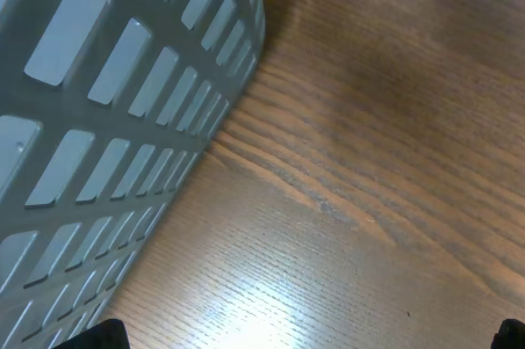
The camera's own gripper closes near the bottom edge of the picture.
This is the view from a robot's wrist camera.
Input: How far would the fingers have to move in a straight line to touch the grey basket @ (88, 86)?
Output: It's 9 centimeters.
